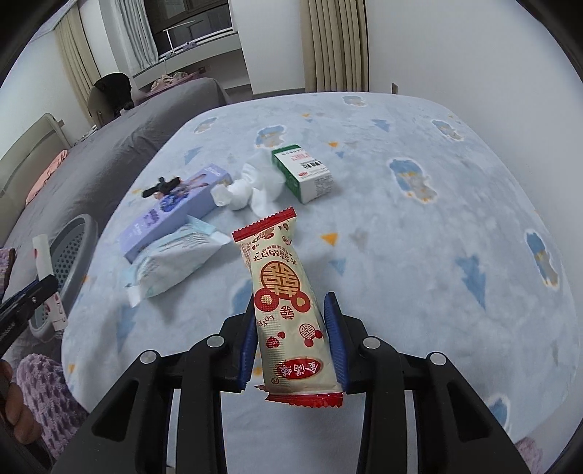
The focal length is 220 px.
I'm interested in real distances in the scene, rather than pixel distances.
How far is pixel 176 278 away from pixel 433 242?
0.243 meters

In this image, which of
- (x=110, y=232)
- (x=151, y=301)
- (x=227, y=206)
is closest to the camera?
(x=151, y=301)

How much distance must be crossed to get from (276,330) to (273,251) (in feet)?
0.147

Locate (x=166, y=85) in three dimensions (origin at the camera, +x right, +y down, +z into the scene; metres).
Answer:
(-1.318, -1.700, 1.580)

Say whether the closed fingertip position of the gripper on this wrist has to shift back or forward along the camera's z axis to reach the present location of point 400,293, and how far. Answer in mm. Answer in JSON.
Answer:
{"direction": "forward", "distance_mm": 35}

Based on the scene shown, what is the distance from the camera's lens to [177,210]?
0.703ft

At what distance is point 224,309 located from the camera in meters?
0.177

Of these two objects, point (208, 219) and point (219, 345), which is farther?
point (208, 219)

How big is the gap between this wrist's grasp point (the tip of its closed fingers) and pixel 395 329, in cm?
8.2

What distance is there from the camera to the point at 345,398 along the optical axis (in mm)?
126

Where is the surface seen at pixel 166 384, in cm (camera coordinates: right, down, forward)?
(-4.6, 4.9, 6.1)

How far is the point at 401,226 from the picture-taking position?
201mm

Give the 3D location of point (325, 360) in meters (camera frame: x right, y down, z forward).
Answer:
(0.014, 0.048, 0.088)

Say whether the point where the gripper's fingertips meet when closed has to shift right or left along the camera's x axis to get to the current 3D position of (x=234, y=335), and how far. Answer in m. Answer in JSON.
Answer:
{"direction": "left", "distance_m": 0.024}

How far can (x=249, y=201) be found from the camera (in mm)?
241

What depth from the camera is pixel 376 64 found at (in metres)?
1.107

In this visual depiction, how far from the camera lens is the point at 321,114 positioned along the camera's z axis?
0.373 m

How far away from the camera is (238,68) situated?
5.993 ft

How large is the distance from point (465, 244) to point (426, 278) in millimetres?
68

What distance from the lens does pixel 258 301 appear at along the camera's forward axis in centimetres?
10.4

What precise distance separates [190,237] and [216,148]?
229 mm

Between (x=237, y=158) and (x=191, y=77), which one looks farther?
(x=191, y=77)

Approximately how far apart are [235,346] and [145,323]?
0.528 ft

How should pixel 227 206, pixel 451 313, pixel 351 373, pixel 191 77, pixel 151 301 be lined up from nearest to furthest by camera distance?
pixel 351 373 < pixel 451 313 < pixel 151 301 < pixel 227 206 < pixel 191 77

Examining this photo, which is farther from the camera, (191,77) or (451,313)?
(191,77)

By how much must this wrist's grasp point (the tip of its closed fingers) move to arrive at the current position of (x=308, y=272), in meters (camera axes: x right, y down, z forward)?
(0.012, -0.017, 0.058)

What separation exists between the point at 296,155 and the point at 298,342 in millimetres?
212
